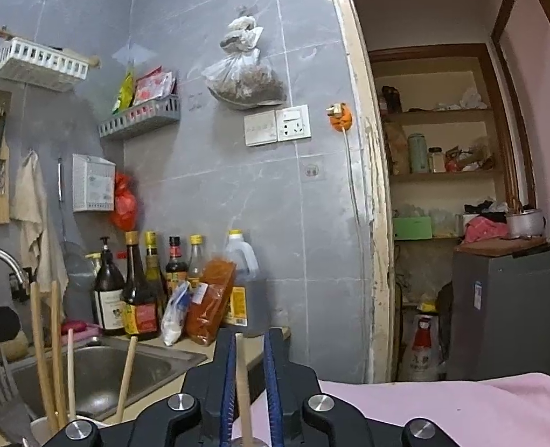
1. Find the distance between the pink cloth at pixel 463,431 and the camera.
Close to 0.283m.
